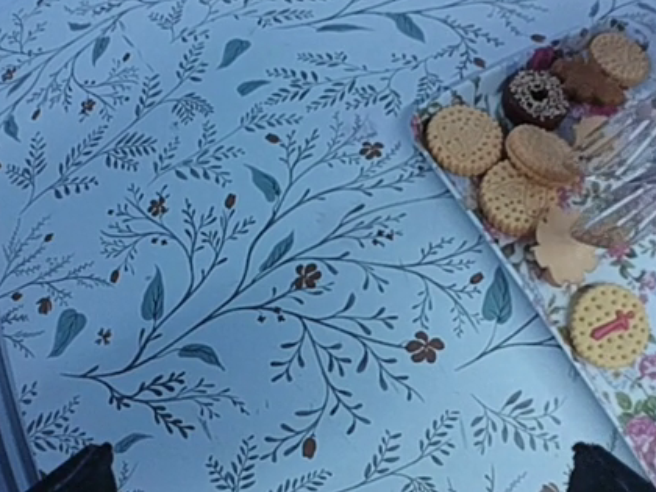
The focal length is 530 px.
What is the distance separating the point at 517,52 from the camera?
0.346 metres

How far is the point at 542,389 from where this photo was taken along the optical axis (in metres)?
0.262

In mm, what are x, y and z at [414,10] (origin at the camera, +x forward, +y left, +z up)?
(373, -66, 178)

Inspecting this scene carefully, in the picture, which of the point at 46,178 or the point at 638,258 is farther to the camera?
the point at 46,178

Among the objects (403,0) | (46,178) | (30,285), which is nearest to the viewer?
(30,285)

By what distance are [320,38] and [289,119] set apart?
7.6cm

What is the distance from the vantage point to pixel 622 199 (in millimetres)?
213

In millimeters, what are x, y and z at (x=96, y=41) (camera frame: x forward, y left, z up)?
(389, 193, 166)

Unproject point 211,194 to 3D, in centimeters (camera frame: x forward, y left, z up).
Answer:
(32.3, 7.2, 3.1)

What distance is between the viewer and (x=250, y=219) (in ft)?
1.032

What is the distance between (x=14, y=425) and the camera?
282 millimetres

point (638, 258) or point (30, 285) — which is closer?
point (638, 258)

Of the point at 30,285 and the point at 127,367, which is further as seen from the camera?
the point at 30,285

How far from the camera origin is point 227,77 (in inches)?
14.16

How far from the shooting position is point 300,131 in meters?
0.336

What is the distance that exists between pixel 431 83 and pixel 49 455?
1.106 feet

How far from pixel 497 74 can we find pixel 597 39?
94 millimetres

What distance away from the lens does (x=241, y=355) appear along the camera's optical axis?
0.929 ft

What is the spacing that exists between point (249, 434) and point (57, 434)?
0.381 ft

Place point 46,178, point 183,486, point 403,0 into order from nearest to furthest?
1. point 183,486
2. point 46,178
3. point 403,0

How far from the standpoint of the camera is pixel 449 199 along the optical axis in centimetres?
31.0

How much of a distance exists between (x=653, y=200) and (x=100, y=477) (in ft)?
0.739

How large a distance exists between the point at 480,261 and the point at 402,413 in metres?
0.095
